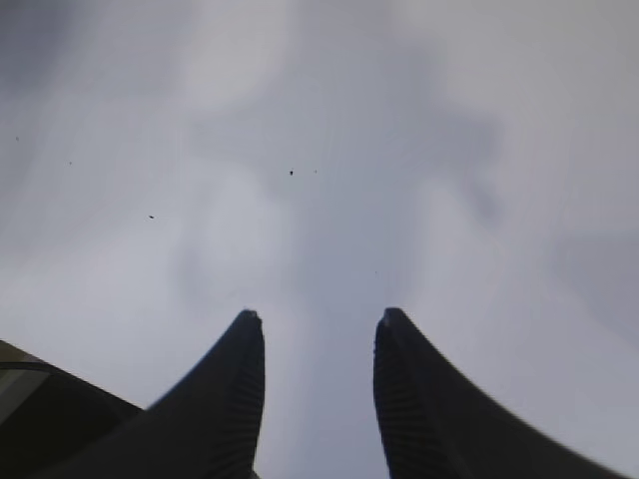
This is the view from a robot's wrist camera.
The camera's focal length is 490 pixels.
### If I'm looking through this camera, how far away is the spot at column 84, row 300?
Approx. 0.285 m

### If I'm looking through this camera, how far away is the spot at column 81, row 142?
Approx. 0.283 m

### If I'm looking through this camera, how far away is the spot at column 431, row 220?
Approx. 0.262 m

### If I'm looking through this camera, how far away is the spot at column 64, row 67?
Approx. 0.283 m

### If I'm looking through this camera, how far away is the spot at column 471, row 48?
Approx. 0.258 m

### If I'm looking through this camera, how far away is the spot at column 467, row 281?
Approx. 0.260 m

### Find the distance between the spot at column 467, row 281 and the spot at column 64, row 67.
Approx. 0.256 m

